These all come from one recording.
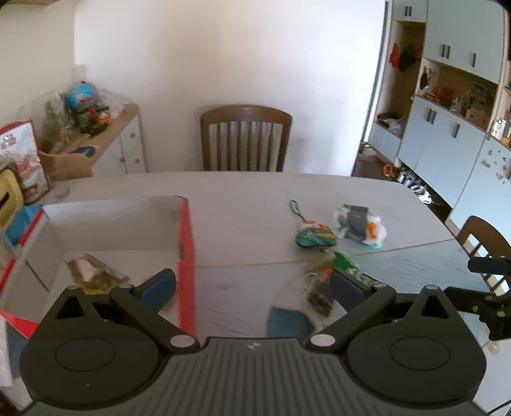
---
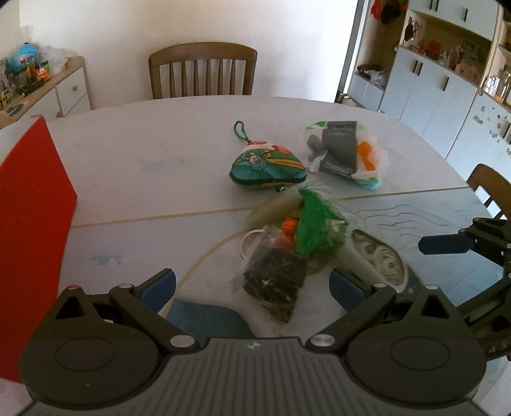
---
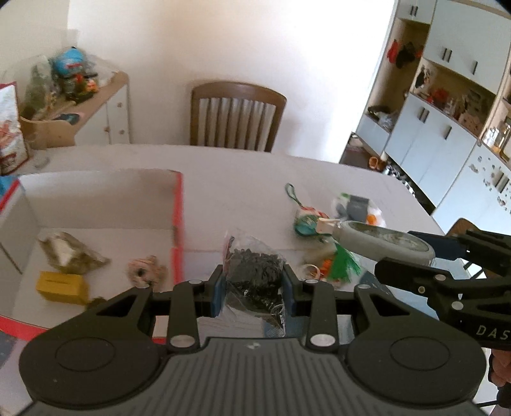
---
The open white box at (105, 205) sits 296 millimeters from the camera.
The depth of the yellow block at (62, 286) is 210 millimeters.
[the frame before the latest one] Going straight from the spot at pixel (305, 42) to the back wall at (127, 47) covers 798 millimeters.
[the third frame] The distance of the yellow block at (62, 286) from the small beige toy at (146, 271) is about 115 millimeters.
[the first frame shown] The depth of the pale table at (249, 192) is 542 millimeters.
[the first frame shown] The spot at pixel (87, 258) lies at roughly 298 millimeters from the camera.
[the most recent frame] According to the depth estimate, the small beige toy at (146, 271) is 258 millimeters from the camera.
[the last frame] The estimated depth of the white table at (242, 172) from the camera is 500 millimeters.
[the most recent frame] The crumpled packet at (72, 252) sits 236 millimeters from the camera.
